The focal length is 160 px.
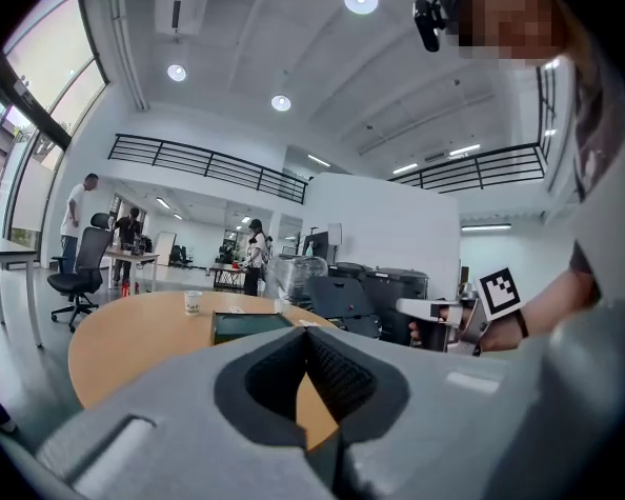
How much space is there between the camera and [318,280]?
111.9 centimetres

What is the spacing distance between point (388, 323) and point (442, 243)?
1.269 metres

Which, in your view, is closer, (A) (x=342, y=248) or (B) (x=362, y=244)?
(B) (x=362, y=244)

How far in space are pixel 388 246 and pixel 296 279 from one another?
1619 millimetres

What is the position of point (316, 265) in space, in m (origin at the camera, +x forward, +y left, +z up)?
(1.623, -0.038, -0.162)

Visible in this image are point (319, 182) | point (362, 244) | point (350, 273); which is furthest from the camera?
point (319, 182)

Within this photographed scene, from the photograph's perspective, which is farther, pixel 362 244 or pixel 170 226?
pixel 170 226

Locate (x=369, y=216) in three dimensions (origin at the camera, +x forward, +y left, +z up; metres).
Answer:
(2.778, -1.043, 0.613)

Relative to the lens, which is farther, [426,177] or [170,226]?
[170,226]

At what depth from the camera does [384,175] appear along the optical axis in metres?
7.327

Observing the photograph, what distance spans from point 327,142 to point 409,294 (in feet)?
20.805

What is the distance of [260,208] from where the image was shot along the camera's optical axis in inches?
173.89

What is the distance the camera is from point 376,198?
8.898 feet

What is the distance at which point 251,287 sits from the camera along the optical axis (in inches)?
100.50

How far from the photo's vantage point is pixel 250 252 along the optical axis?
8.484ft

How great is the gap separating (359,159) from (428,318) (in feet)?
25.670

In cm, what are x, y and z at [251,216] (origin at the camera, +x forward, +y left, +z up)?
(519.0, 207.8, 116.8)

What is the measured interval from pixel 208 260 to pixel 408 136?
9.989 meters

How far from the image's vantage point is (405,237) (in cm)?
214.6

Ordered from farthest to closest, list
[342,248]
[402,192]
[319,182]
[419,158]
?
[419,158]
[319,182]
[342,248]
[402,192]

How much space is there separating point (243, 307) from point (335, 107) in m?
6.234

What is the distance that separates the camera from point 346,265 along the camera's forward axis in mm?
2060

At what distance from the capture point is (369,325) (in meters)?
0.943
